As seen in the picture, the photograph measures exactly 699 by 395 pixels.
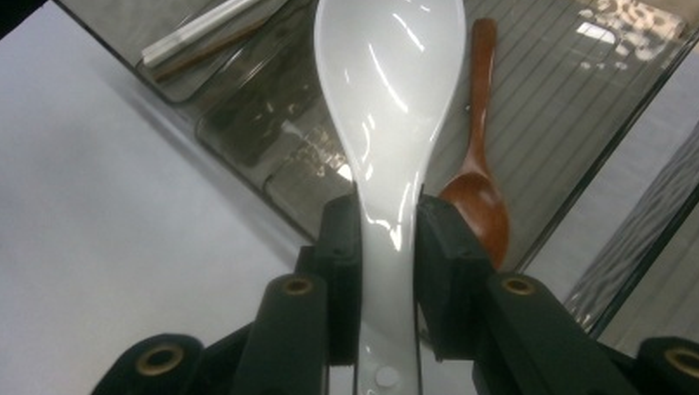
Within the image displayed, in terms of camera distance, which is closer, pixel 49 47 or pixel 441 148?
pixel 441 148

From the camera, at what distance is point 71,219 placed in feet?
0.891

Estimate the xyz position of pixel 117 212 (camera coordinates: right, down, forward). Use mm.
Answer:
(-164, 10, 267)

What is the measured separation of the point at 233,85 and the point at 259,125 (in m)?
0.073

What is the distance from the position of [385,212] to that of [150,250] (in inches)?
8.45

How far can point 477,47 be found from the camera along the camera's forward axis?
0.249 meters

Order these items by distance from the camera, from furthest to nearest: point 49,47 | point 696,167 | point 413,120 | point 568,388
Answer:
point 49,47
point 696,167
point 413,120
point 568,388

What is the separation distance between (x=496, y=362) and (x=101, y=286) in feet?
0.874

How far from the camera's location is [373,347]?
85mm

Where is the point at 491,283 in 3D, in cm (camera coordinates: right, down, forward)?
(2.5, 1.5, 6.7)

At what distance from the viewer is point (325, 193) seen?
23.8cm

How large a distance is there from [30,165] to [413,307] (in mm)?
342

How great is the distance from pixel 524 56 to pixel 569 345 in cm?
24.1

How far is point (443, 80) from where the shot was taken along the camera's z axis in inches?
3.64

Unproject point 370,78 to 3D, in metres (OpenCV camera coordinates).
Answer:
(0.005, -0.030, 0.096)

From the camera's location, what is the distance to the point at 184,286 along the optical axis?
0.237 metres

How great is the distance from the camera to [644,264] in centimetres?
12.9

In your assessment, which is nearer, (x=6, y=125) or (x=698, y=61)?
(x=698, y=61)

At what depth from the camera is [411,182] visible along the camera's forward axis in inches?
3.57

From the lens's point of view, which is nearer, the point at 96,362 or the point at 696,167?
the point at 696,167

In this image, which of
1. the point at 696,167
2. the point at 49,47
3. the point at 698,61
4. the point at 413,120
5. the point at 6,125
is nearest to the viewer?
the point at 413,120

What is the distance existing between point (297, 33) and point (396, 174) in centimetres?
14.7

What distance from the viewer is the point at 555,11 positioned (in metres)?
0.255
